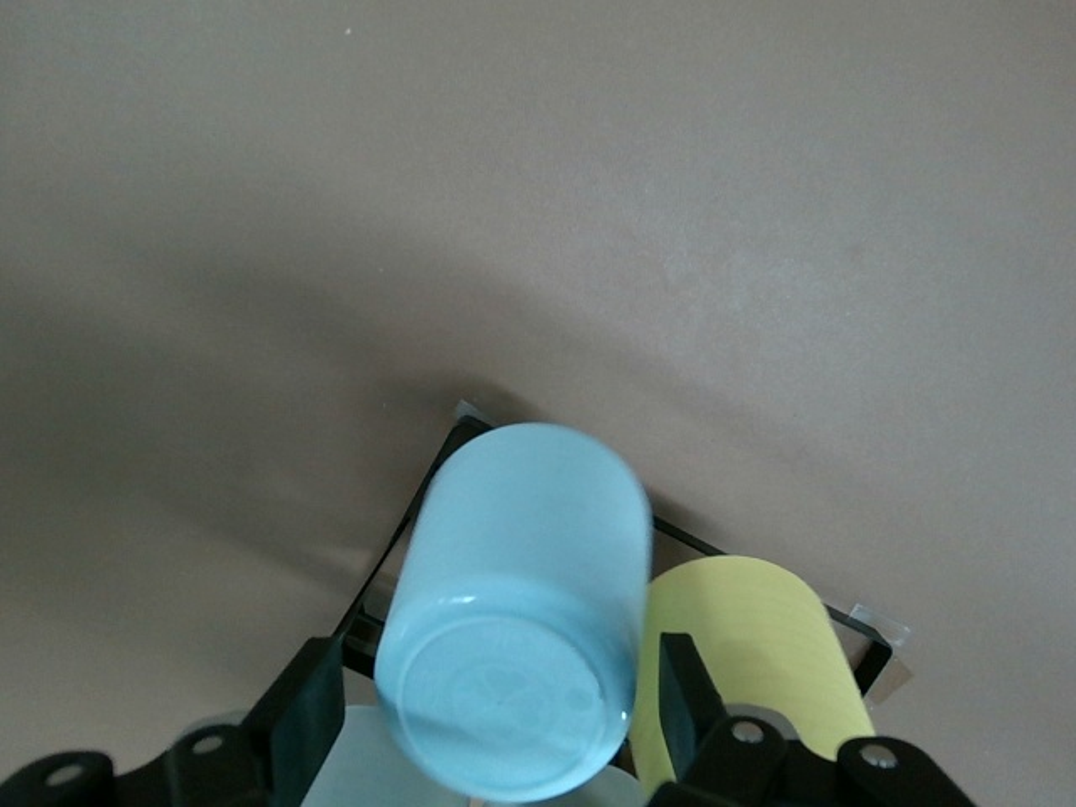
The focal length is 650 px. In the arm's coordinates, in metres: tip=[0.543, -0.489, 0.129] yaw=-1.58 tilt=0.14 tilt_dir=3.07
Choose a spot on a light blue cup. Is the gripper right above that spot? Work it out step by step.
Light blue cup: at (510, 648)
Spot straight below the gripper: (502, 657)
Error right in the picture ≈ 0.003 m
Error up in the picture ≈ 0.013 m
Picture right, in the arm's axes = (cos(yaw), sin(yaw)) = (cos(-1.58), sin(-1.58)) = (-0.009, -1.000)
Picture up, in the arm's axes = (-sin(yaw), cos(yaw)) = (1.000, -0.009)
Move = error right * picture right + error up * picture up = 0.003 * (-0.009, -1.000) + 0.013 * (1.000, -0.009) = (0.013, -0.003) m
Target = tip + move = (0.543, -0.489) + (0.013, -0.003) = (0.556, -0.492) m
Distance to move = sqrt(0.013^2 + (-0.003)^2) = 0.013 m
Lined up (within 0.02 m)? 0.013 < 0.02, so yes
